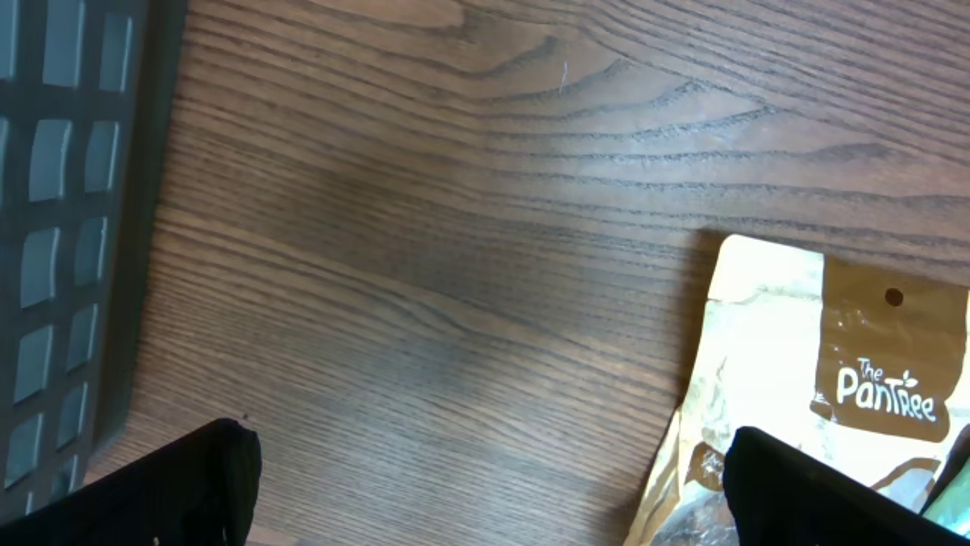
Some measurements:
Forward distance along the gripper's axis, fingertips to the Pantree pouch, in cm? 9.1 centimeters
Sideways distance, fingertips to the Pantree pouch, in cm? Right: 13.9 centimeters
